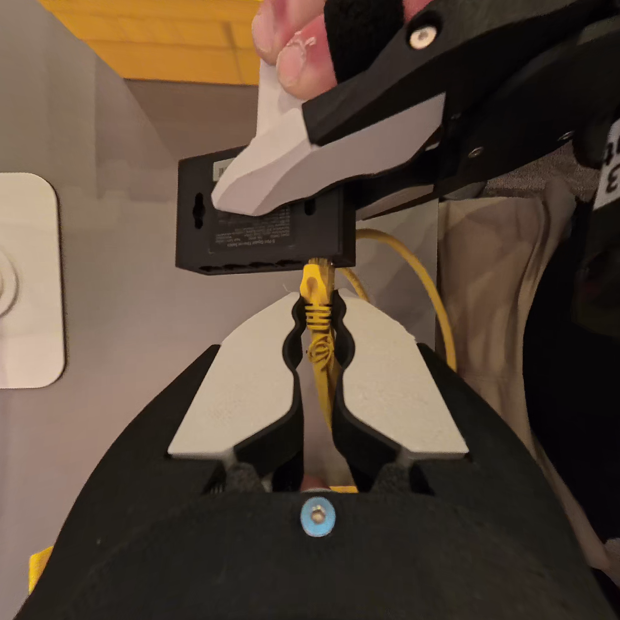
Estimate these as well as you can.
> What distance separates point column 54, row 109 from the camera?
31.9 cm
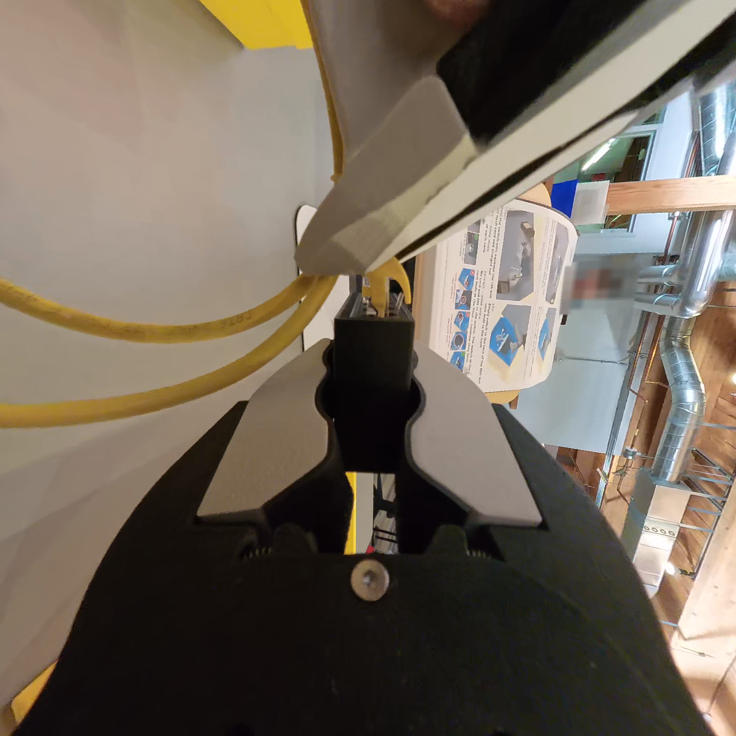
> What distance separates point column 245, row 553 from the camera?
5.8 cm
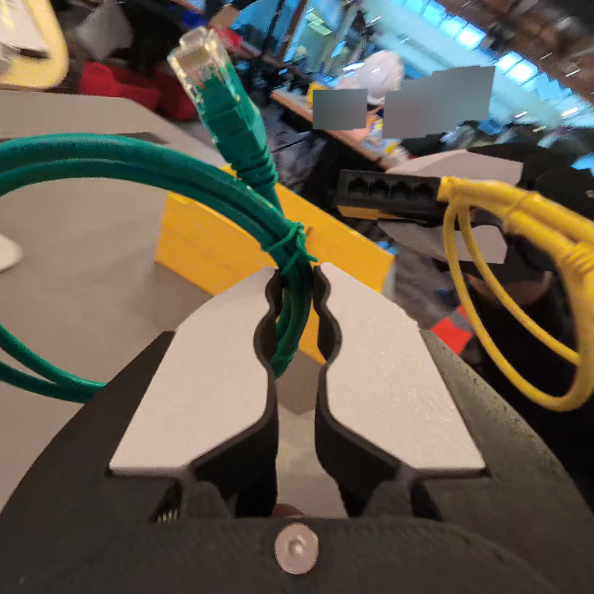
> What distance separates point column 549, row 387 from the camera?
35.9 cm
